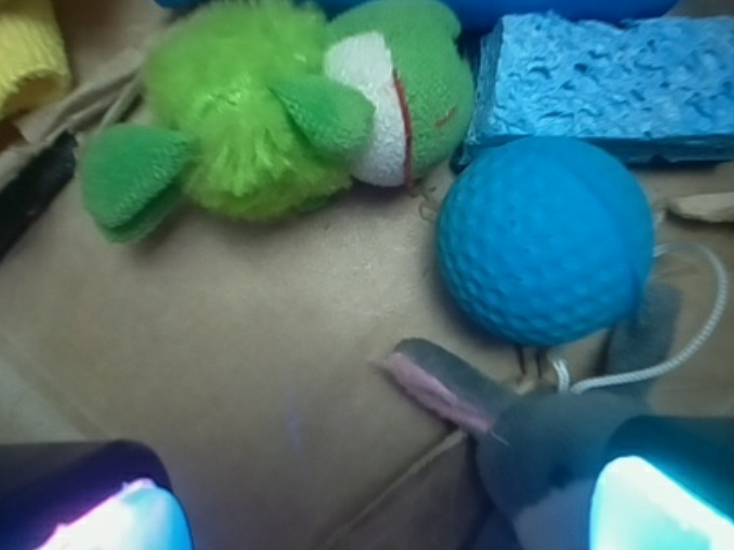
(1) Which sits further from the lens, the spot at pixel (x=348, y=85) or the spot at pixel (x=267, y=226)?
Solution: the spot at pixel (x=267, y=226)
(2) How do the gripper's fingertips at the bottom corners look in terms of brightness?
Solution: Overexposed and glowing
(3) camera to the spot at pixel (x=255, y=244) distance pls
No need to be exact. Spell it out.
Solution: twelve centimetres
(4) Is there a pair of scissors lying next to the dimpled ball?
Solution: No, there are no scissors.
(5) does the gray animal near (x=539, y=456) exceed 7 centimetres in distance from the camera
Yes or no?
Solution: yes
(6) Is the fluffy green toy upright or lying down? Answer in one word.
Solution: Lying
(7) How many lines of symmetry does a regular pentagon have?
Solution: A regular pentagon has five lines of symmetry.
